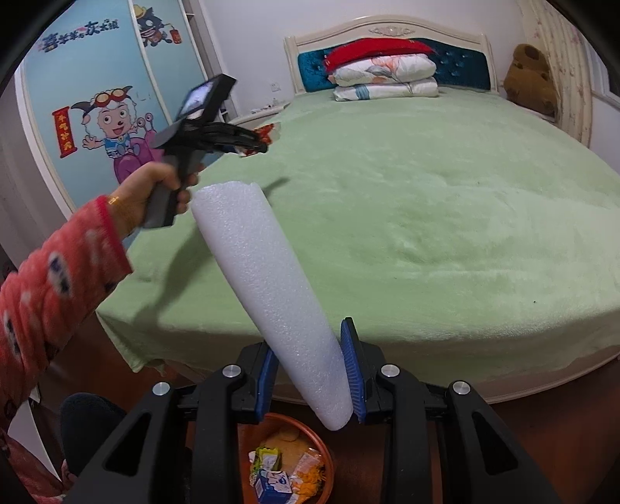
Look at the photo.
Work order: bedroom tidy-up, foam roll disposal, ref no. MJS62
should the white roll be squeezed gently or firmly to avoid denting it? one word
Gently
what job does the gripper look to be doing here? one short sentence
It seems to be dropping a white foam roll into a bin.
Say the depth of the surface at (x=180, y=244).
Approximately 35.3 cm.
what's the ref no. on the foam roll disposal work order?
Ref no. MJS62
Report the point-to-point distance between the wrapper at pixel (x=267, y=134) and the white foam tube at pixel (x=267, y=283).
Estimated: 27.2 cm.
Give me the depth of the surface at (x=482, y=136).
Roughly 46.2 cm from the viewpoint.
The white foam tube at pixel (x=267, y=283) and the wrapper at pixel (x=267, y=134): how much farther off is the second one?
I'd say 19.3 cm.
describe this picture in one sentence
A gripper holds a white foam roll over an orange bin in a bedroom, with a green-covered bed ahead and a person's hand holding another gripper that has a red item in its jaws.
